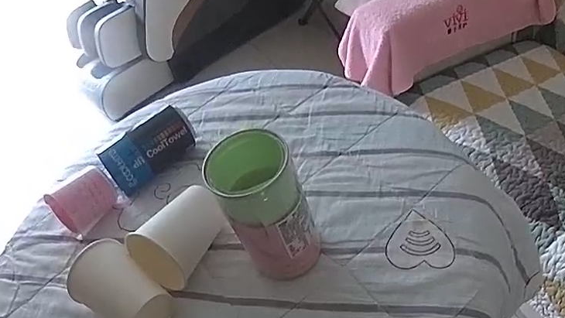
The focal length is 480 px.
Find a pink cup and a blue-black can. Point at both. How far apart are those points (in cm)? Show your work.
Pink cup: at (86, 198), depth ≈ 51.7 cm
Blue-black can: at (163, 138), depth ≈ 54.0 cm
Offset across the image ≈ 11.0 cm
Depth offset = 54.0 - 51.7 = 2.3 cm
Total distance = √(offset across the image² + depth offset²) = √(11.0² + 2.3²) = 11.2 cm
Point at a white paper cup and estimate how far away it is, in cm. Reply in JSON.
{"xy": [103, 278], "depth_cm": 41.4}
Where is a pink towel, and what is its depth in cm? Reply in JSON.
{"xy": [400, 34], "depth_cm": 94.1}
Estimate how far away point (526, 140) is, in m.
0.879
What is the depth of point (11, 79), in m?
2.694
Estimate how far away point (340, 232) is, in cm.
45.0
